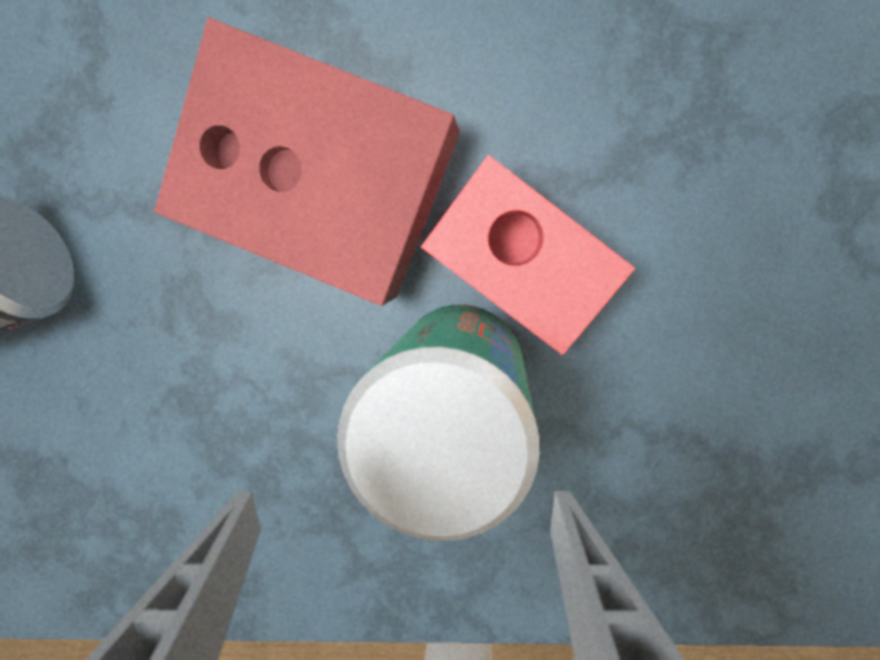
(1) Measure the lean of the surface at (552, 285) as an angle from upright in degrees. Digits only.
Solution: 90
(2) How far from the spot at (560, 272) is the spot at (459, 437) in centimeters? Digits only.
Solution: 10
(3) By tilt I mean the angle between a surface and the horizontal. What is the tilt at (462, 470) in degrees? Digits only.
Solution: 0
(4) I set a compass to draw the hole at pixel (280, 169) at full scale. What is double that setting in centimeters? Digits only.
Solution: 2
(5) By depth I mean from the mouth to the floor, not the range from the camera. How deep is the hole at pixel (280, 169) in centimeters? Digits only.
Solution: 1
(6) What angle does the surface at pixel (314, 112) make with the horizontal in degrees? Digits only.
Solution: 0
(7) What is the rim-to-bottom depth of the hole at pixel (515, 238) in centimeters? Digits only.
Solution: 3
